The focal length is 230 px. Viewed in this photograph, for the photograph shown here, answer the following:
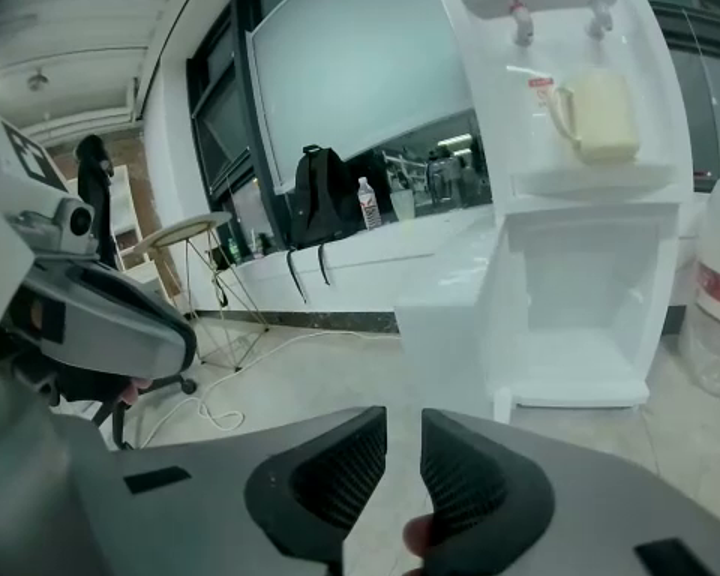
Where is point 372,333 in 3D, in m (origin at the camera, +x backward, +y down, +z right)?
(-0.896, 0.182, 0.048)

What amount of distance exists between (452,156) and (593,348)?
69.0 centimetres

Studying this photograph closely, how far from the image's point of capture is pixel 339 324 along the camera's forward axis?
1.01m

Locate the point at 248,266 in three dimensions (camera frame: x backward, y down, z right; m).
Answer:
(-1.319, -0.129, -0.662)

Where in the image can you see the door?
[449,348]

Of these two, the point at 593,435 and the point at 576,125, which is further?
the point at 593,435

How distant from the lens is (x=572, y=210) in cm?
20.9

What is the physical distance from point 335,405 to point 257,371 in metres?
0.48

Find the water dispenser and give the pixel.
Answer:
[582,222]

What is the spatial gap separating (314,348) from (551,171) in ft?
3.07

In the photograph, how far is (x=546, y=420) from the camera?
1.004 ft

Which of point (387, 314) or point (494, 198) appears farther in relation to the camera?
point (387, 314)

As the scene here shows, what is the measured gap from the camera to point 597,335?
0.29 metres

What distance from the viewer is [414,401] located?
0.51 meters

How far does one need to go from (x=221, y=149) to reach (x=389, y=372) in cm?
223.7

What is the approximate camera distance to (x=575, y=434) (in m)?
0.25

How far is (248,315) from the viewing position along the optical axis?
1611mm

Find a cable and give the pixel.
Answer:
[207,413]

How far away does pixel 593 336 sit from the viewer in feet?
0.97
